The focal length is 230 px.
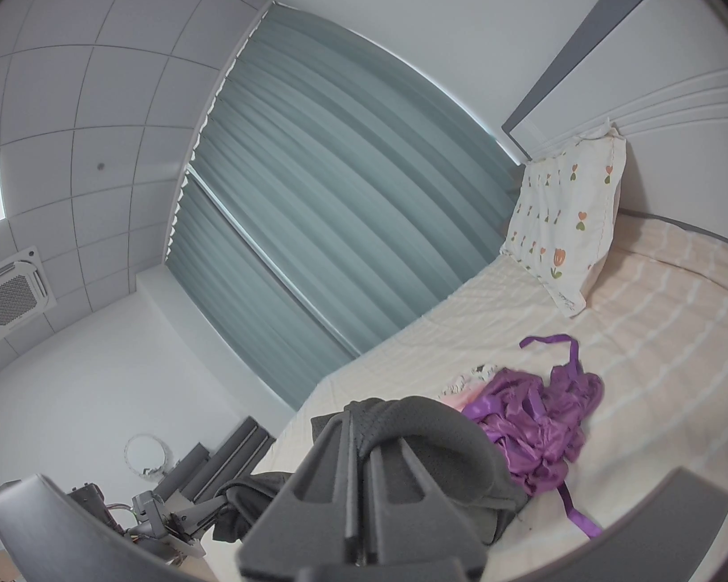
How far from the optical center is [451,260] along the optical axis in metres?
1.456

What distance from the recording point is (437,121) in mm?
1162

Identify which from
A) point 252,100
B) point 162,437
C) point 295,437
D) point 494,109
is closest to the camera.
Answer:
point 494,109

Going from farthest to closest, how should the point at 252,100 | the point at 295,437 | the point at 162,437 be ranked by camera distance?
the point at 162,437 → the point at 252,100 → the point at 295,437

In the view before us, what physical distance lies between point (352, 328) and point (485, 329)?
1329 mm

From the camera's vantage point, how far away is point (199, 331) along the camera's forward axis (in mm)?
2543

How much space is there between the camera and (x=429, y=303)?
5.296ft

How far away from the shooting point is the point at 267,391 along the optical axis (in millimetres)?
2715

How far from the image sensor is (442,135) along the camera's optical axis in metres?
1.188

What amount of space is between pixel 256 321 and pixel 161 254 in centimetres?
182.1

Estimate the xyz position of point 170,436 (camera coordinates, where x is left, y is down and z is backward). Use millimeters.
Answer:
(2160, 1637, -1806)

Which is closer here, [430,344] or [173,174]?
[430,344]

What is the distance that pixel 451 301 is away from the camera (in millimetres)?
1126

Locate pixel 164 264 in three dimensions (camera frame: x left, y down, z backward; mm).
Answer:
(2853, -394, -2633)

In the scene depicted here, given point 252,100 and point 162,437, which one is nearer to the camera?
point 252,100

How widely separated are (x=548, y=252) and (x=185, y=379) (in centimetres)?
335.9

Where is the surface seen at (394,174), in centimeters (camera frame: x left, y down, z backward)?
(-19.6, -73.3, -136.4)

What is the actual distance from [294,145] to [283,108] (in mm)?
311

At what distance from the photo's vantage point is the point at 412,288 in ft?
5.301

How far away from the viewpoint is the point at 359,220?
155.3 centimetres

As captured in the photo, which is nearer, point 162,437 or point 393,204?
point 393,204

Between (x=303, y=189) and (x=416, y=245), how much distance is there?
0.910 m

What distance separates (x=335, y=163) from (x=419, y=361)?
1.339 m
